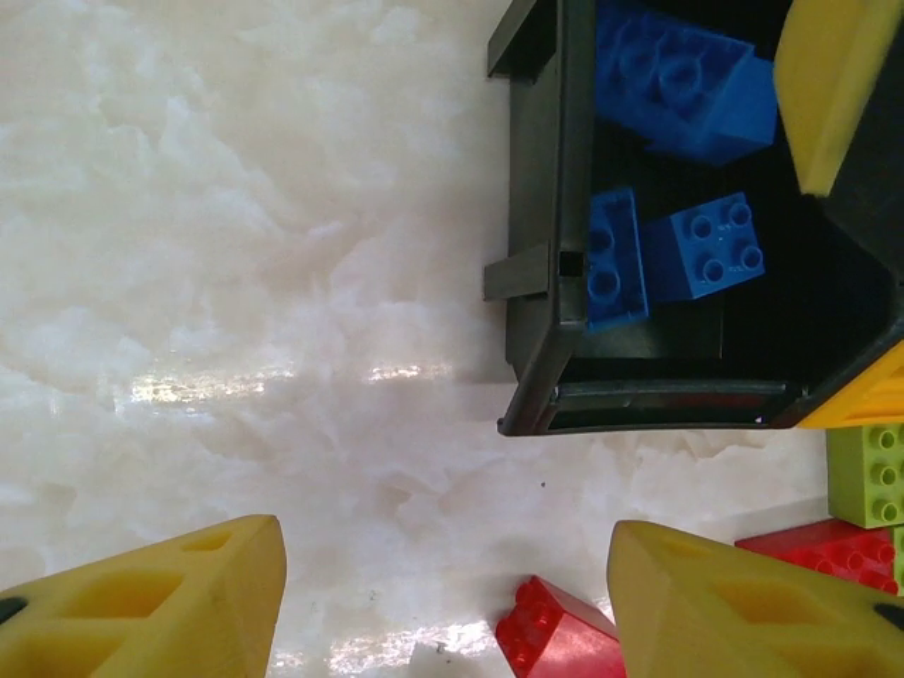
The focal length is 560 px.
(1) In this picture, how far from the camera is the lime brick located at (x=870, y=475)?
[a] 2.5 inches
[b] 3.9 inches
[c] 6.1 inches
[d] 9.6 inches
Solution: [d]
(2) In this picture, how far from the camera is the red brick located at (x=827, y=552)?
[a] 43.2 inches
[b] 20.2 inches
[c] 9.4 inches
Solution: [c]
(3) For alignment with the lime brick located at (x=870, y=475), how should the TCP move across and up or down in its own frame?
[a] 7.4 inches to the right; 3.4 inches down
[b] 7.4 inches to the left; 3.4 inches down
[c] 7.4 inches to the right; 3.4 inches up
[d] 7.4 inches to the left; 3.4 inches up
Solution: [a]
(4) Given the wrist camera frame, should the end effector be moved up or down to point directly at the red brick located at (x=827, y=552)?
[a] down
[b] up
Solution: [a]
